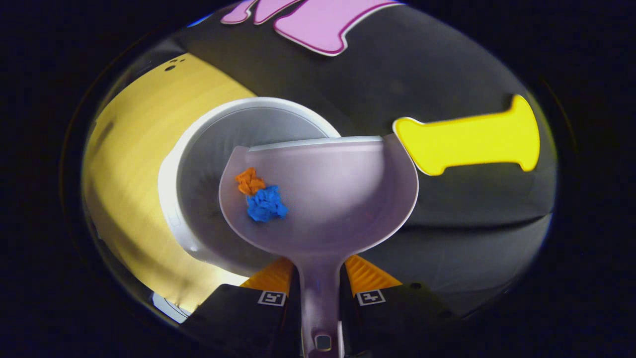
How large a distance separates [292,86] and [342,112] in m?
0.137

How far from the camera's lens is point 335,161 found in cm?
17.2

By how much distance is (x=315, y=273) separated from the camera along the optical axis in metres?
0.104

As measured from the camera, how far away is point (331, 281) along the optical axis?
0.307ft

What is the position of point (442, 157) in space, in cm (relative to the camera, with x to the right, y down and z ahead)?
(22.5, -5.3, 22.3)

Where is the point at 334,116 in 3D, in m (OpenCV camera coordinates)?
(0.033, -0.166, 0.319)

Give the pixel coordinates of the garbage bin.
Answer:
(198, 149)

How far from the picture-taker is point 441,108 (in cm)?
15.7

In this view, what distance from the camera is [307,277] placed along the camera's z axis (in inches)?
3.90

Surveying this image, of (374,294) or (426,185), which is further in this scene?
(426,185)

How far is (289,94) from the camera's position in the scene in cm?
32.7

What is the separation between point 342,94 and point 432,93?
6.40 inches

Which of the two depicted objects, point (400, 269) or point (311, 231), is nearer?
point (311, 231)

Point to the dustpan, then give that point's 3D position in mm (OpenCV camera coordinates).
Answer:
[323,198], at (4, 19, 165)

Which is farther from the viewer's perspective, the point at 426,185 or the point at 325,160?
the point at 426,185

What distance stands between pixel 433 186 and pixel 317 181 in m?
0.286

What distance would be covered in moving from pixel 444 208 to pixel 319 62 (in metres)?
0.463

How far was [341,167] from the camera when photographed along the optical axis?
17.0 cm

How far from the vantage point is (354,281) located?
0.087 metres
